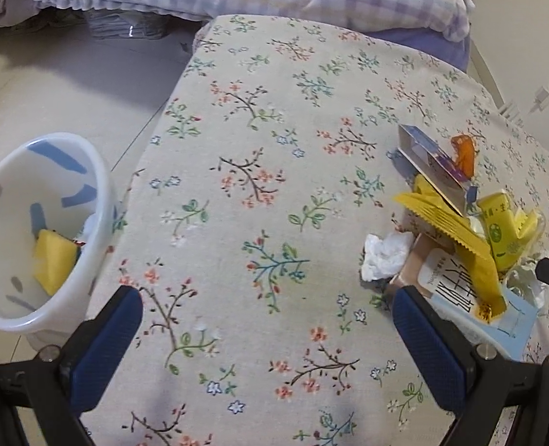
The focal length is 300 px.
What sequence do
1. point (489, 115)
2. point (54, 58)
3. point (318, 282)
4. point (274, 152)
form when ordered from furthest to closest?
point (54, 58), point (489, 115), point (274, 152), point (318, 282)

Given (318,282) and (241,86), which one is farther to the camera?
(241,86)

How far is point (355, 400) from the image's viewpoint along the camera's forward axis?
6.81 inches

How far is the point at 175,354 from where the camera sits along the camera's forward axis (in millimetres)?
166

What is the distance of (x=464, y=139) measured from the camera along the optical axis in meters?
0.288

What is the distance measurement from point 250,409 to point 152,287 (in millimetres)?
101

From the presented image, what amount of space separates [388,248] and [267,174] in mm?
109

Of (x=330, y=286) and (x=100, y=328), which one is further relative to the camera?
(x=330, y=286)

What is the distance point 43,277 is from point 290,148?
0.290m

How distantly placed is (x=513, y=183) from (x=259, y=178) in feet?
1.191

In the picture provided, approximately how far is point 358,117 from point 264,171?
0.127 meters

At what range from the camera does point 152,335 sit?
170 mm

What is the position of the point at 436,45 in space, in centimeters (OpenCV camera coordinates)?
(27.9, -29.6, 38.8)

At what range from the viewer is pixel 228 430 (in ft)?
0.494

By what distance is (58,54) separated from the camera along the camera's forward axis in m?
0.657

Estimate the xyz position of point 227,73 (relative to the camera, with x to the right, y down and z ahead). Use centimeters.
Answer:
(-5.0, -15.9, 28.9)

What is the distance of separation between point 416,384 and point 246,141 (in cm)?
24.0

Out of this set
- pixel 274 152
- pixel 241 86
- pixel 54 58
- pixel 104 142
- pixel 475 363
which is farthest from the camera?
pixel 54 58

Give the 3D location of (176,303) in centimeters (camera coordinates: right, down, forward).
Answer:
(-6.2, 5.2, 18.1)

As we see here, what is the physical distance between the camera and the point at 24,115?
546 mm

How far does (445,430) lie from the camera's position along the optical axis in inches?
6.68

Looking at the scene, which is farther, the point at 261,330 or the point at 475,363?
the point at 261,330

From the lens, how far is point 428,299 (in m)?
0.171
